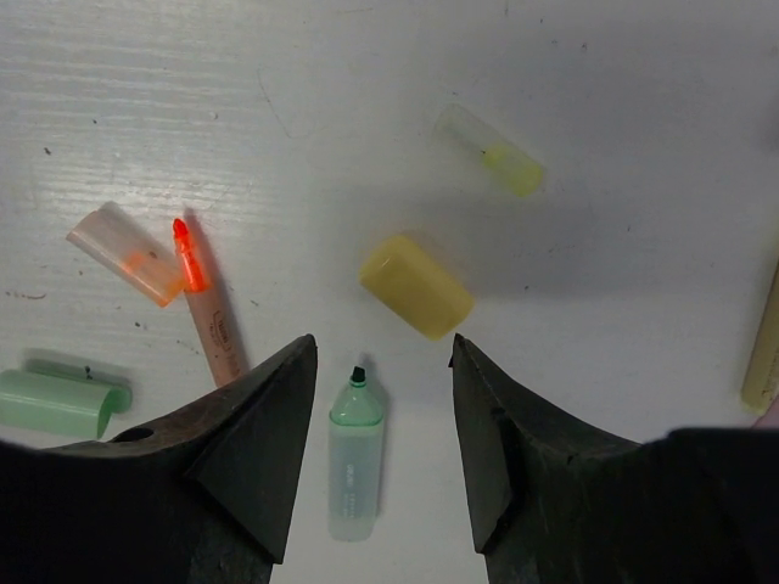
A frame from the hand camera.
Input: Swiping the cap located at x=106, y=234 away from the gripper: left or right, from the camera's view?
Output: left
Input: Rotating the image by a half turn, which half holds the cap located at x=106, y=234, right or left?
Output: right
